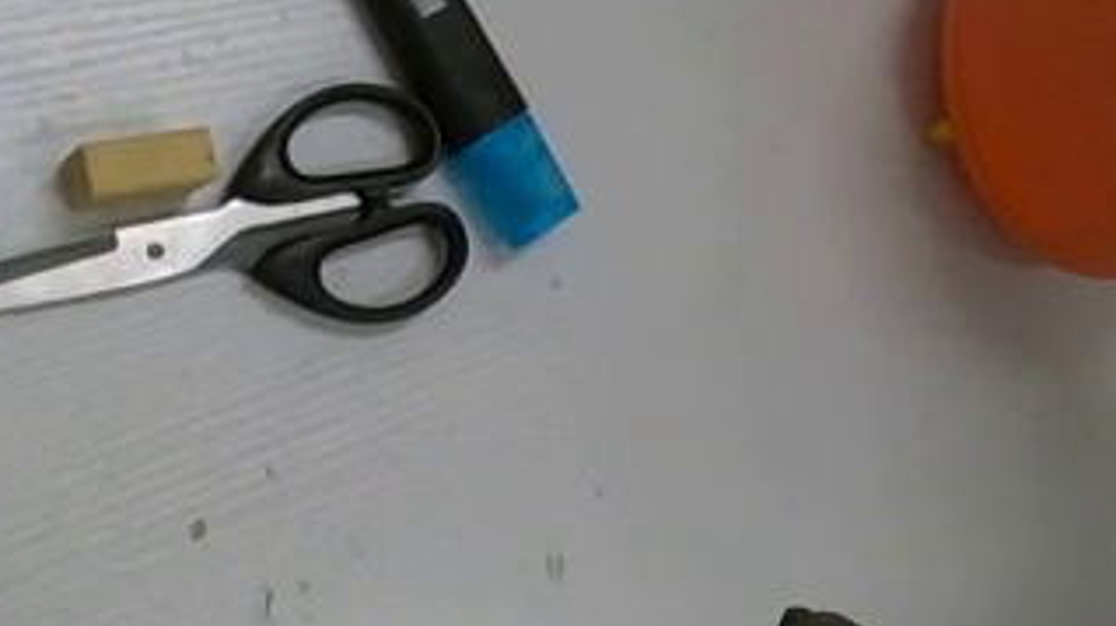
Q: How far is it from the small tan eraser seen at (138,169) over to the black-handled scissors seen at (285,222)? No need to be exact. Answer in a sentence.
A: The actual distance between the small tan eraser seen at (138,169) and the black-handled scissors seen at (285,222) is close to 2 inches.
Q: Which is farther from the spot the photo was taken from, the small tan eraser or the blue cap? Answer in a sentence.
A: Ranking the small tan eraser and the blue cap by depth, the farther comes out as the blue cap.
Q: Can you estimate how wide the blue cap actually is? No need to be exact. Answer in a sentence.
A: The estimated width of the blue cap is 1 inch.
